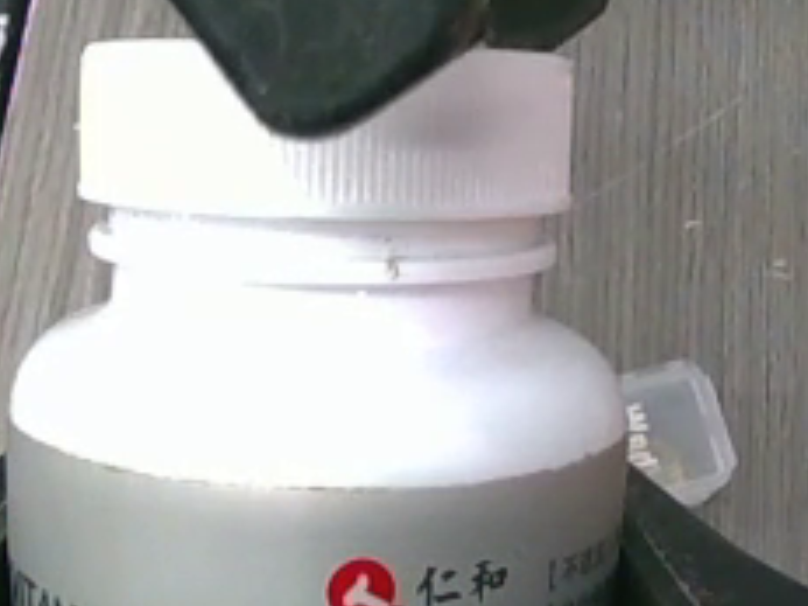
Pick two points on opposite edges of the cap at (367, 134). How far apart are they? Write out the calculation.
Actual size ≈ 3.6 cm
Endpoints: (83, 125), (569, 141)
Size in pixels = √((569 - 83)² + (141 - 125)²) = 486 px
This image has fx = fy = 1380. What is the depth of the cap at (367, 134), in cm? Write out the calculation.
Depth = focal length · actual size / size in pixels = 1380 · 3.6 / 486 = 10.2 cm
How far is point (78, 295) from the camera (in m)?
0.337
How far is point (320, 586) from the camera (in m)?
0.091
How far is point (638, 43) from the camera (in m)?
0.343
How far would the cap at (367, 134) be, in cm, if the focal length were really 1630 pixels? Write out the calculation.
Depth = focal length · actual size / size in pixels = 1630 · 3.6 / 486 = 12.1 cm
